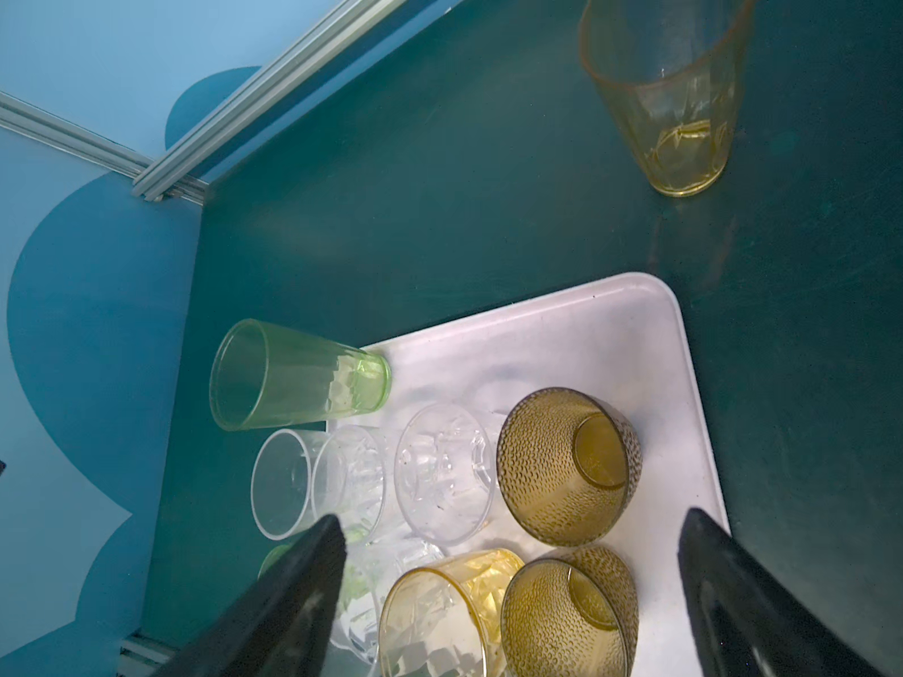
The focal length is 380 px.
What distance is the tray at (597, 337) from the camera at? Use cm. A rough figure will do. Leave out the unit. 31
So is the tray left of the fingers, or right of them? right
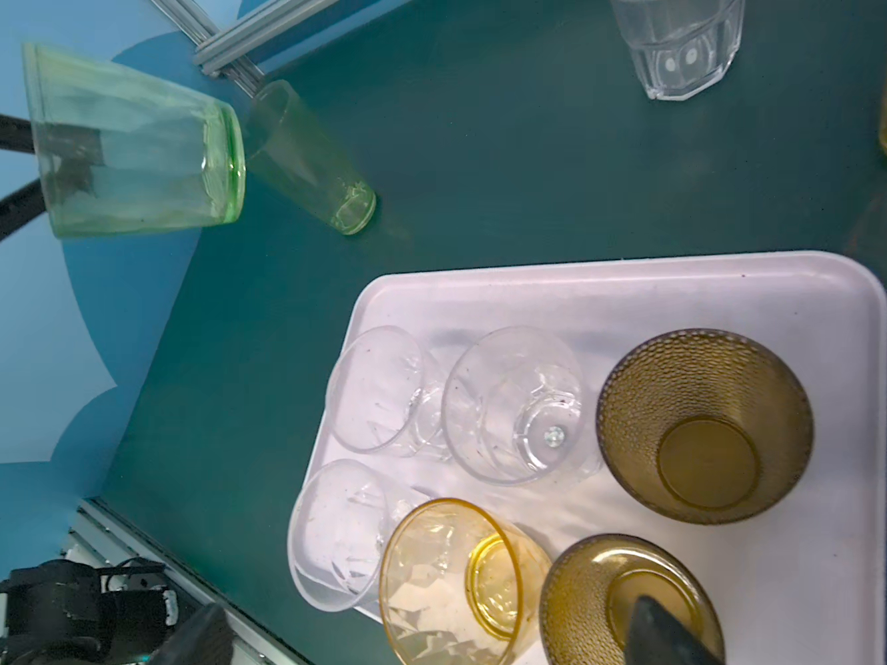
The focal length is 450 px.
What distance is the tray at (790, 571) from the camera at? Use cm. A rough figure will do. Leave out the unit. 23
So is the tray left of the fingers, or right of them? right
